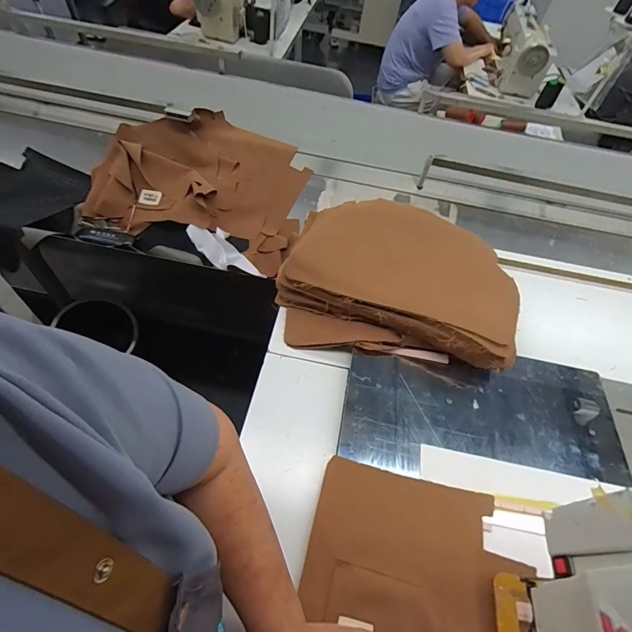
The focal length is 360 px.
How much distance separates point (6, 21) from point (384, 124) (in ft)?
4.14

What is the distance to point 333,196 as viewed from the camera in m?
1.07

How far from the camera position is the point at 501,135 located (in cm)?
145.8

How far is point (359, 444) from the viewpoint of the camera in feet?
1.79

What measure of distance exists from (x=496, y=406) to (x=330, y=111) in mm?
1096

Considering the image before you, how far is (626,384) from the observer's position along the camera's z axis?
0.66 metres

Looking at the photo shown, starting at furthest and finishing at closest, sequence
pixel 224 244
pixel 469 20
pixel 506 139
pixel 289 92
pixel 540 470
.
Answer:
pixel 469 20, pixel 506 139, pixel 289 92, pixel 224 244, pixel 540 470

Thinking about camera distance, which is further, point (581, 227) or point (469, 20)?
point (469, 20)

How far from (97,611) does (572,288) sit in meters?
0.95

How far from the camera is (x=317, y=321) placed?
0.68 meters

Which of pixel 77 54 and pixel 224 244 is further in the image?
pixel 77 54

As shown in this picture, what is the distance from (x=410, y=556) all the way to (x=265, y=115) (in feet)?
4.12

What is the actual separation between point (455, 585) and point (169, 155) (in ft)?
3.60

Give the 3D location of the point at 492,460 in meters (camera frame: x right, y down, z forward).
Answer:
(0.266, 0.219, 0.546)

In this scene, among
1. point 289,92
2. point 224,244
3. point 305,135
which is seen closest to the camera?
point 224,244

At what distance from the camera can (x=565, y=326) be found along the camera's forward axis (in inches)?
29.77

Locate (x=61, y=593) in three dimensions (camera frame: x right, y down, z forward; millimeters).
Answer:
(-117, 127, 166)

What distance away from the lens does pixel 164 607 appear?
20.5cm

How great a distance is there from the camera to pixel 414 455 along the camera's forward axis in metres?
0.54

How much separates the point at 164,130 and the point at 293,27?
45.03 inches

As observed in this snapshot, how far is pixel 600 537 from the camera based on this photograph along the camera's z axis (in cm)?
32.0

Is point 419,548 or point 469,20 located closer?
point 419,548

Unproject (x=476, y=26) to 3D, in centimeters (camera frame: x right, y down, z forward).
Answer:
(81.1, -146.6, 182.8)
